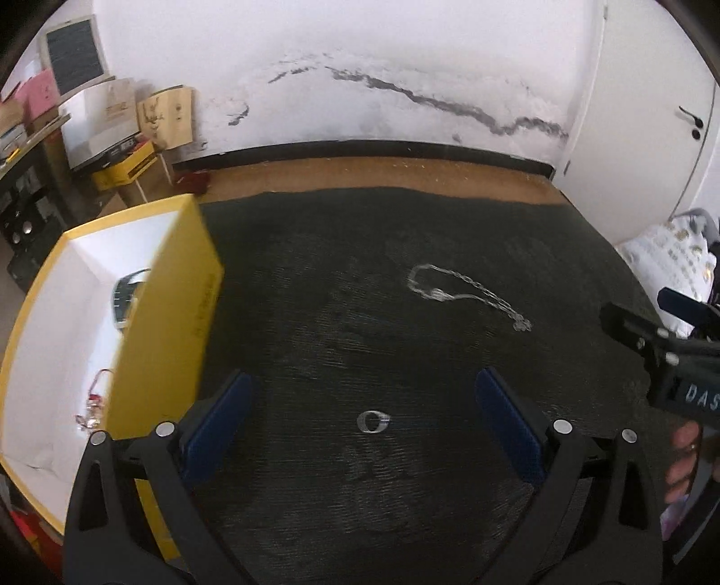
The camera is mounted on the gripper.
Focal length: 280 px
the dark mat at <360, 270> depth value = 302 mm.
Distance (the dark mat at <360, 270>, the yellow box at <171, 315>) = 196 mm.
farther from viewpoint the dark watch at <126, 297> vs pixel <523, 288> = Pixel <523, 288>.
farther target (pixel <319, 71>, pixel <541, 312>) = Pixel <319, 71>.
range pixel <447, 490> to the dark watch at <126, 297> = 329 mm.
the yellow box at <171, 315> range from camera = 180 mm.
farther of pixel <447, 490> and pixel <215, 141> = Pixel <215, 141>.
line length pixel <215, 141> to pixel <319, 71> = 706 mm.
